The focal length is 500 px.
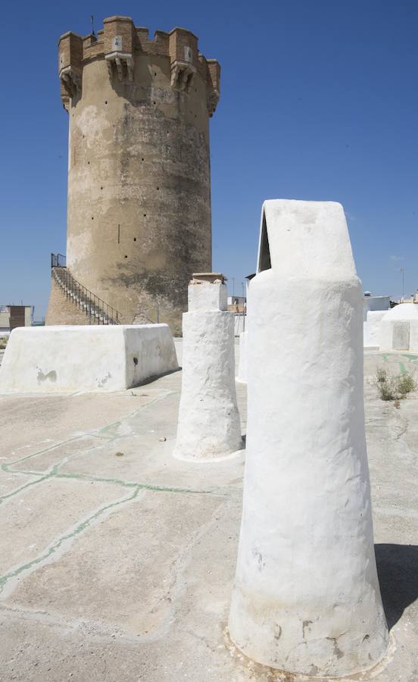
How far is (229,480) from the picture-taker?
4.14 m

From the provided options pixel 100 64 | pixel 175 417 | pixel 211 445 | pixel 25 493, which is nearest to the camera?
pixel 25 493

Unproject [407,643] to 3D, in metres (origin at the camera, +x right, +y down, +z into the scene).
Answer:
(0.79, 1.20, 2.01)

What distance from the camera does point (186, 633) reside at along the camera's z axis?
85.6 inches

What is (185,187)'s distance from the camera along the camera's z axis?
2239 centimetres

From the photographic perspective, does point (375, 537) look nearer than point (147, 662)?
No

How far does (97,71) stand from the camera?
70.7ft

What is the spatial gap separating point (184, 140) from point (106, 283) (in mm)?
7247

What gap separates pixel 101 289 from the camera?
21562 mm

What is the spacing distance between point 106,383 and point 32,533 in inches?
210

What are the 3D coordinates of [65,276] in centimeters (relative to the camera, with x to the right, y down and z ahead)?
(-642, -286, 2256)

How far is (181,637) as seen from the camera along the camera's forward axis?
2150 millimetres

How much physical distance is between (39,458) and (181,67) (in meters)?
20.9

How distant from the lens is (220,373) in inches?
190

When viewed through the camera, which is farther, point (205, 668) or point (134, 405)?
point (134, 405)

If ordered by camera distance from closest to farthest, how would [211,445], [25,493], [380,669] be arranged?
[380,669] < [25,493] < [211,445]

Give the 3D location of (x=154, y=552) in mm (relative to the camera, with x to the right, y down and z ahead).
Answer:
(-318, 1242, 2961)

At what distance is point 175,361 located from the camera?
11.2 m

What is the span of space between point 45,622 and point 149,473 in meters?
2.07

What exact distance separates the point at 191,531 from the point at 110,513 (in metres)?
0.67

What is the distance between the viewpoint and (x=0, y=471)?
454 cm

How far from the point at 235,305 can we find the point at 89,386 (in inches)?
1114
